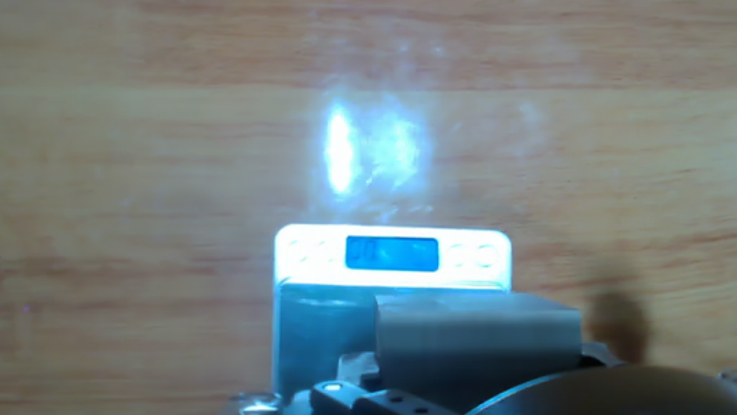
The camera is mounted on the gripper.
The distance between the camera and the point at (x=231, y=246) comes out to 0.29 m.
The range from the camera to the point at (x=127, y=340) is 0.29 m.
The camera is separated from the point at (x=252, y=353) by 0.29 m.
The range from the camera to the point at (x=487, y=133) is 0.30 m.
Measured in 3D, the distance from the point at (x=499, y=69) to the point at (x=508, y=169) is 0.05 m.
